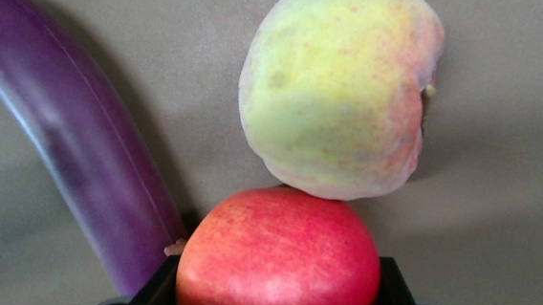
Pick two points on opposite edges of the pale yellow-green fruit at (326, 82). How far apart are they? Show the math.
True span ≈ 5.5 cm
Edge pixels: (245, 64), (422, 103)
Span in the image = √((422 - 245)² + (103 - 64)²) = 181 px
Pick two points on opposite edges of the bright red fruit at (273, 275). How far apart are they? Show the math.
True span ≈ 6.8 cm
Edge pixels: (178, 275), (379, 275)
Span in the image = 379 - 178 = 201 px
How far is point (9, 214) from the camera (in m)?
0.205
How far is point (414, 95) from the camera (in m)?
0.104
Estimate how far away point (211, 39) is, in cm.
17.8
